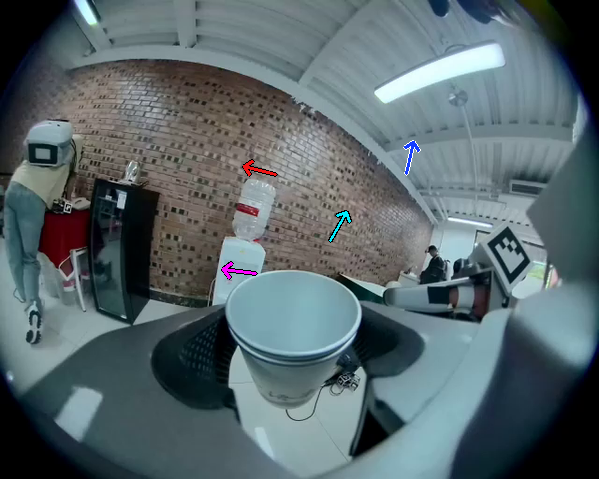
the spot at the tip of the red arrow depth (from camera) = 114 centimeters
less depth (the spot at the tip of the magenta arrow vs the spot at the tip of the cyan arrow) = the spot at the tip of the magenta arrow
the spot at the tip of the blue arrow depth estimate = 151 centimeters
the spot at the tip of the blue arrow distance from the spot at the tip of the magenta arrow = 283 centimeters
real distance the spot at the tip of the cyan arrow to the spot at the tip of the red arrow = 129 centimeters
